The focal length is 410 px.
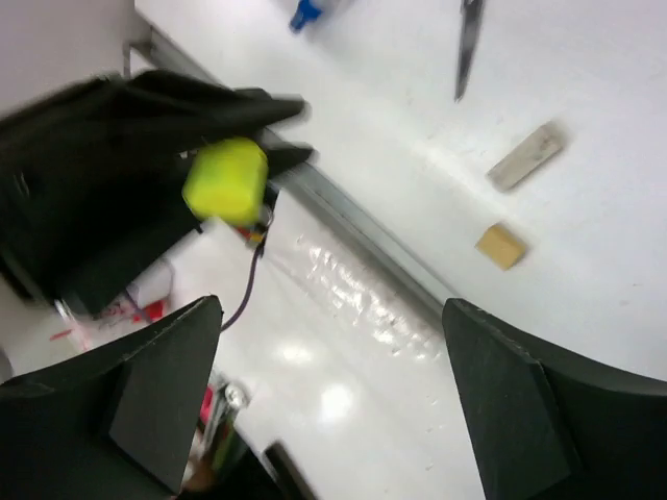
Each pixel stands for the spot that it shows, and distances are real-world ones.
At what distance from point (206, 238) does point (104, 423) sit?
0.642m

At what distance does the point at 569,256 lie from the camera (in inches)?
11.92

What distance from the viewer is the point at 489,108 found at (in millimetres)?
308

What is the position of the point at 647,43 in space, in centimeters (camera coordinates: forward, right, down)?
(23.5, 18.4, -11.9)

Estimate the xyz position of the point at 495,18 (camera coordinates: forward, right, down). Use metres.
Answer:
(0.285, 0.116, -0.161)

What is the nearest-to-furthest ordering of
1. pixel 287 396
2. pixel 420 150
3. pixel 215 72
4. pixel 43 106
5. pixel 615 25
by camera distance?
pixel 43 106, pixel 615 25, pixel 420 150, pixel 215 72, pixel 287 396

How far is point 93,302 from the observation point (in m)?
0.150

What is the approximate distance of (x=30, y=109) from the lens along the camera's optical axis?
0.154 m

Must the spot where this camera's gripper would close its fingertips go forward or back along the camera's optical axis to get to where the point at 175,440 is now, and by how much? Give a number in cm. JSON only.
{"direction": "back", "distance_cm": 4.0}

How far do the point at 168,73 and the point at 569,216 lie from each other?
275 millimetres

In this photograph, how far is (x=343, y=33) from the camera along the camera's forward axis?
0.375 meters

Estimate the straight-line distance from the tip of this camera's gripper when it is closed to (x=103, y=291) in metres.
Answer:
0.085

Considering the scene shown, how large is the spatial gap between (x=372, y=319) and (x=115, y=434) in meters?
0.407

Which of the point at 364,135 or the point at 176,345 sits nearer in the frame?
the point at 176,345

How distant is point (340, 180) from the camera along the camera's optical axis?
440 millimetres

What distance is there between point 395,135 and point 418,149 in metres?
0.027

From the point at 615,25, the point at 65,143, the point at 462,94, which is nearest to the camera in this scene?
the point at 65,143

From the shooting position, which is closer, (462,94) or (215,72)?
(462,94)

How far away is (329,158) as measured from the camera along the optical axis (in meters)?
0.438

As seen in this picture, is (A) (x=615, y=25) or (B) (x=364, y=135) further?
(B) (x=364, y=135)

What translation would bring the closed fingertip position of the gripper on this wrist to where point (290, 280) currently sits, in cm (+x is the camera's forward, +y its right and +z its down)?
(41.5, -5.4, 2.4)

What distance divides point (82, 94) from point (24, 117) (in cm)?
2.5

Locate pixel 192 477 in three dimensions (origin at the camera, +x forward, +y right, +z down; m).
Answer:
(0.844, -0.285, 0.476)

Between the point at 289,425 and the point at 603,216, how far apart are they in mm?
598

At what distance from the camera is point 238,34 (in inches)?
18.74

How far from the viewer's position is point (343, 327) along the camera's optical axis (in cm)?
51.5

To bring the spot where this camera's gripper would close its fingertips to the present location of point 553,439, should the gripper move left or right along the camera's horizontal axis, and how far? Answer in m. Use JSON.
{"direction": "right", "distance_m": 0.040}
